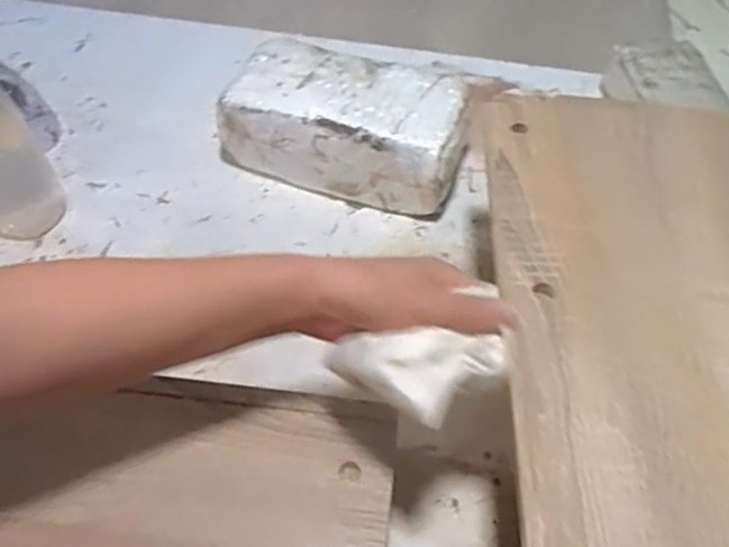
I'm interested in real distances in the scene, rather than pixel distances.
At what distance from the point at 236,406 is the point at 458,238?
313mm

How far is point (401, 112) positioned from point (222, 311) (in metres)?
0.339

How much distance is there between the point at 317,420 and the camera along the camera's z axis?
0.475 metres

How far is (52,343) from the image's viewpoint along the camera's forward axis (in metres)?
0.332

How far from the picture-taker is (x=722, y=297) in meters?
0.421

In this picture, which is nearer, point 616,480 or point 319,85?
point 616,480

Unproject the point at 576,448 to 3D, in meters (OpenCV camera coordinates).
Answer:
(0.116, 0.095, 0.358)

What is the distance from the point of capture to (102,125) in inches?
31.13

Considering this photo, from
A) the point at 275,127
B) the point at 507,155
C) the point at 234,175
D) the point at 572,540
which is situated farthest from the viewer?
the point at 234,175

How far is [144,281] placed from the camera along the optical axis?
35.8cm

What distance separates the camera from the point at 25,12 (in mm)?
945

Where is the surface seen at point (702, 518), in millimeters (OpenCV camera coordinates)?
(174, 126, 338)

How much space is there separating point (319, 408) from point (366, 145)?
27.3 centimetres

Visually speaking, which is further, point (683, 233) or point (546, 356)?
point (683, 233)

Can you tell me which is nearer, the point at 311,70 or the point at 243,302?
the point at 243,302

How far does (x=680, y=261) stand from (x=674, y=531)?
186mm

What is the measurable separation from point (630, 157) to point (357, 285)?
0.259 metres

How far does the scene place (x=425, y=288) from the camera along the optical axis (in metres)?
0.404

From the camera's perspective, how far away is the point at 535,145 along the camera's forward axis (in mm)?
514

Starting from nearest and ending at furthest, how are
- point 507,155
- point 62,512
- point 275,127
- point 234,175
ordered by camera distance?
point 62,512 → point 507,155 → point 275,127 → point 234,175

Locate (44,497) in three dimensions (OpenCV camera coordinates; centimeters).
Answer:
(-21.1, 14.7, 44.2)

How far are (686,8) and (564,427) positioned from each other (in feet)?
2.830

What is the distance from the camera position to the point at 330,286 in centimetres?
38.7
